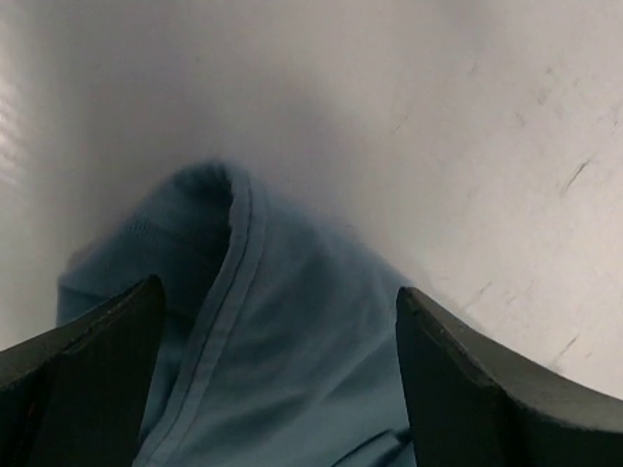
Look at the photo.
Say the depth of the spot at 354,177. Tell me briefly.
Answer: That's 0.170 m.
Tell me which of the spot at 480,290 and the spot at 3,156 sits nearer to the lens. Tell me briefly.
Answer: Should be the spot at 3,156.
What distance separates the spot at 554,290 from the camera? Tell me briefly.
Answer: About 0.223 m.
